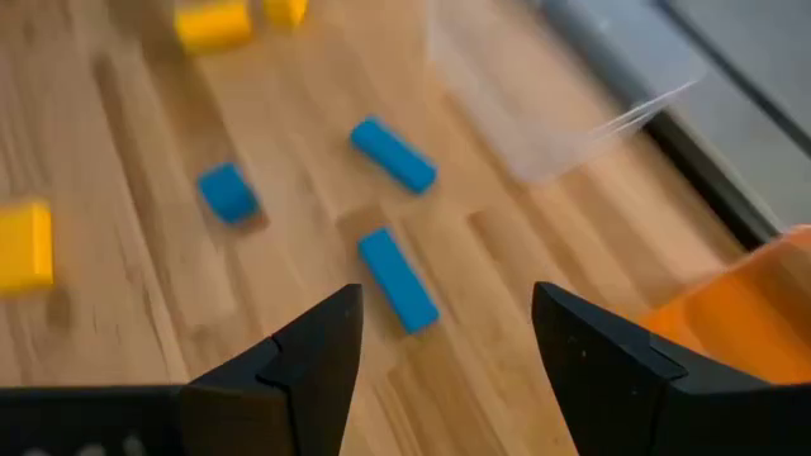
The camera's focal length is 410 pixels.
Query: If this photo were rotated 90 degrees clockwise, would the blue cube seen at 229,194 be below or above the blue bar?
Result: above
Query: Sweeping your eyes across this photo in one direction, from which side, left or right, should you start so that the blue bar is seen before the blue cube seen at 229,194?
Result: right
